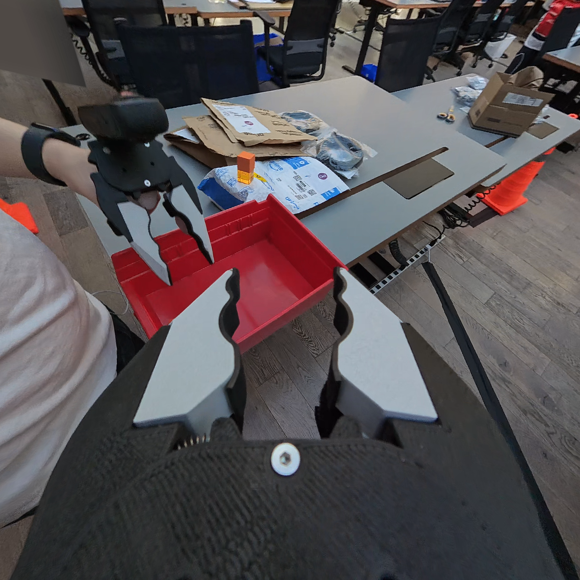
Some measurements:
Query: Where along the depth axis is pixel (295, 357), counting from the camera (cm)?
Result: Around 128.2 cm.
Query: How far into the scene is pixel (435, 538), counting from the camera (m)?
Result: Estimated at 0.040 m.
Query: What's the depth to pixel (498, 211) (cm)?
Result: 209.3 cm or so.
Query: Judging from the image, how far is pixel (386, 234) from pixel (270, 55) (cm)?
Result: Somewhere around 255.9 cm.
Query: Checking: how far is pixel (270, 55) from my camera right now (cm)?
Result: The depth is 217.4 cm.
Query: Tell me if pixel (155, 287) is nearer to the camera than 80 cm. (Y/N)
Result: Y
